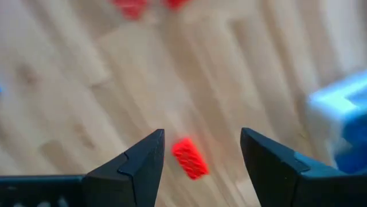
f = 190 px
How far apart sideways are the gripper tips and the red block seen at (190, 158), and in what direction?
Answer:
Left by 0.2 inches.
How far away along the pointing direction is the red block seen at (190, 158) from the gripper fingertips?
Answer:
5.8 inches.
